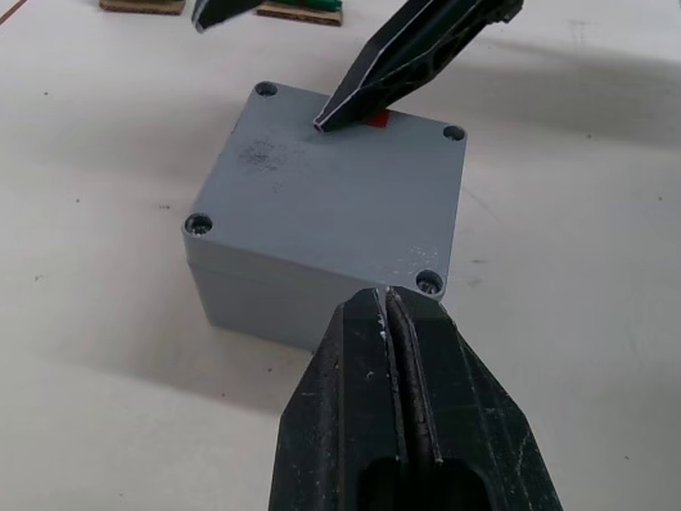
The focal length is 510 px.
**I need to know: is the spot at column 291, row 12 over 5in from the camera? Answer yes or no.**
yes

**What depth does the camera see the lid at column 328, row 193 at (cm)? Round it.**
15cm

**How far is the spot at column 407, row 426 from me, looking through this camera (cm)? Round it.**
6cm

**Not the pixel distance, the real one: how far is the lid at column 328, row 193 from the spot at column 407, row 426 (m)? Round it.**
0.09m

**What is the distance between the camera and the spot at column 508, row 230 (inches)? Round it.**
9in

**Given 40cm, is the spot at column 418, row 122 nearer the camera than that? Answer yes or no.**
yes

